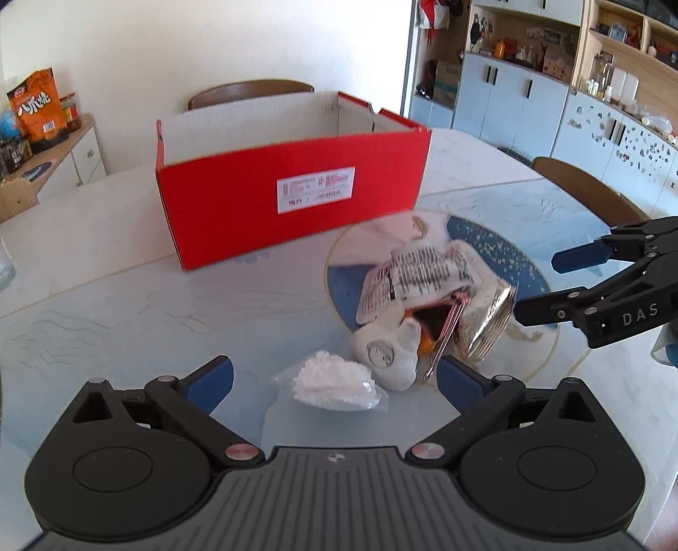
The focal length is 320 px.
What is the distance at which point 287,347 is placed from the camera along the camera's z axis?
236 millimetres

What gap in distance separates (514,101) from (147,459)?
2587mm

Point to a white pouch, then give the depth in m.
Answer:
(390, 356), 0.196 m

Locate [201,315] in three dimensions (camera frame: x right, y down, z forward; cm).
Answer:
(-11.3, 2.7, 25.3)

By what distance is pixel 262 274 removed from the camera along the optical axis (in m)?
0.29

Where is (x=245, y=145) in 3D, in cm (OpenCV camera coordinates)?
(-13.2, -20.3, 42.5)

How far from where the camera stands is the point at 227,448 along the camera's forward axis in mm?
62

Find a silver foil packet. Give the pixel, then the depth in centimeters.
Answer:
[487, 322], 22.8 centimeters

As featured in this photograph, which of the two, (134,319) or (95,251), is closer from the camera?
(134,319)

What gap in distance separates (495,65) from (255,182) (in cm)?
253.0

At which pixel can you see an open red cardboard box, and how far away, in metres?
(292, 191), 0.283 metres

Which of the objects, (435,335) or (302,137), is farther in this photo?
(302,137)

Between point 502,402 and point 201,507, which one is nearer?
point 201,507

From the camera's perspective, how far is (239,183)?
0.823 feet

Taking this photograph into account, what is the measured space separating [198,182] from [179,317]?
0.378ft

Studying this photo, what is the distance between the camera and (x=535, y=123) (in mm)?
1700

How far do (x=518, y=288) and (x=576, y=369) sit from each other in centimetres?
10.8

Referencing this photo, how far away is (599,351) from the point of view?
235 mm

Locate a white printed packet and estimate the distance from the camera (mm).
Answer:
(420,280), 242 mm

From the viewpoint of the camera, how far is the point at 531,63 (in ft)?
5.49

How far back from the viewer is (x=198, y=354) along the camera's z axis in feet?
0.74
